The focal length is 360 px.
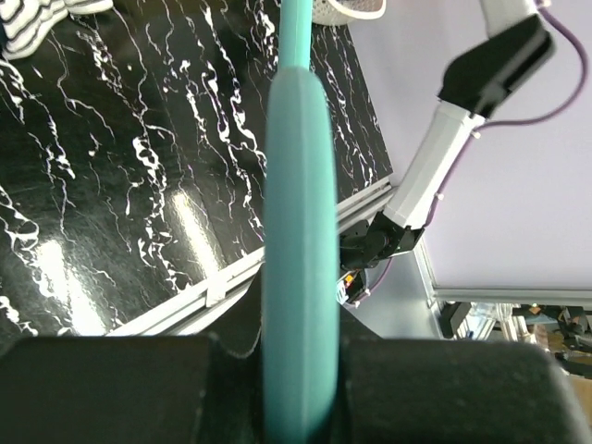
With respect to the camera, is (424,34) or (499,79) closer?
(499,79)

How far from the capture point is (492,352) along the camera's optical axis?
0.034 metres

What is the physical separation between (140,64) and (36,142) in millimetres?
166

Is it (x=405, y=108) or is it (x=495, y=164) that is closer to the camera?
(x=495, y=164)

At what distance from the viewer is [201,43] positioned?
0.530 metres

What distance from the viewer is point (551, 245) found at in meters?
0.740

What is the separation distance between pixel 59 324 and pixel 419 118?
76.1 centimetres

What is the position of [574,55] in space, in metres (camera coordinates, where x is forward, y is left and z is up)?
(0.611, -0.475, 0.290)

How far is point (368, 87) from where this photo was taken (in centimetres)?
84.5

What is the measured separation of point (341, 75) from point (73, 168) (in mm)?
569

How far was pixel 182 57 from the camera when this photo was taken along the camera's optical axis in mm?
506

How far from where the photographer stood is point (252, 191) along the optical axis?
1.850ft

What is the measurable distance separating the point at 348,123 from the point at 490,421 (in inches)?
30.54

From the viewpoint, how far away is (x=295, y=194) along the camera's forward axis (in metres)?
0.061

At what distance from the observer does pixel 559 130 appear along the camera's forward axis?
66.1 centimetres

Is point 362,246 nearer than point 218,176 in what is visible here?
No

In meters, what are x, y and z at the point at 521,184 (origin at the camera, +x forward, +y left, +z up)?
(0.734, -0.460, 0.084)
